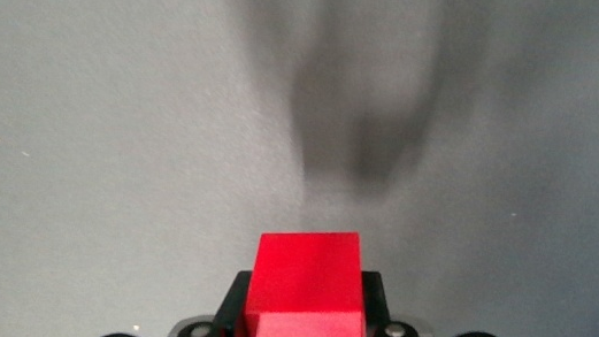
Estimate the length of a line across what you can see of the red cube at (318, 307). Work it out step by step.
Physical size ~ 3.3 cm
Endpoints: (245, 308), (362, 307)
Size in the image = sqrt((362 - 245)**2 + (308 - 307)**2) = 117 px
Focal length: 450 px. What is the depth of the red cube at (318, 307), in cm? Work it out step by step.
Depth = focal length * physical size / size in the image = 450 * 3.3 / 117 = 12.7 cm
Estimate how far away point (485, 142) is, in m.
0.18
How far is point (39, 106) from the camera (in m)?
0.18
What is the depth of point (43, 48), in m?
0.17
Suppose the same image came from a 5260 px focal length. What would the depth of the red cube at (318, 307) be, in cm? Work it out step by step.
Depth = focal length * physical size / size in the image = 5260 * 3.3 / 117 = 148.4 cm
